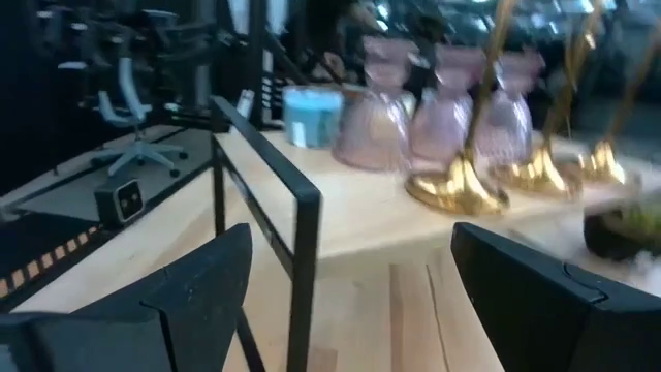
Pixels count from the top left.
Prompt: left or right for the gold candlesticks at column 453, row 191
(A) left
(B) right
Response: (B)

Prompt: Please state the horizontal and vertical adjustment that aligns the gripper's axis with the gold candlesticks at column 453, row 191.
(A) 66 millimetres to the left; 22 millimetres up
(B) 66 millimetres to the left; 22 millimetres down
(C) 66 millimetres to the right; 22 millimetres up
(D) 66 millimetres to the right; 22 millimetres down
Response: (D)

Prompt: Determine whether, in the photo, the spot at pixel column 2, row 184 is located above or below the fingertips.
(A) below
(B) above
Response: (B)

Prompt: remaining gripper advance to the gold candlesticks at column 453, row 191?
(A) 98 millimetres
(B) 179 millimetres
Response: (A)

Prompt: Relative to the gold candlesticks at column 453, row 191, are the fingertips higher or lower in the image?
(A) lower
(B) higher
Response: (A)

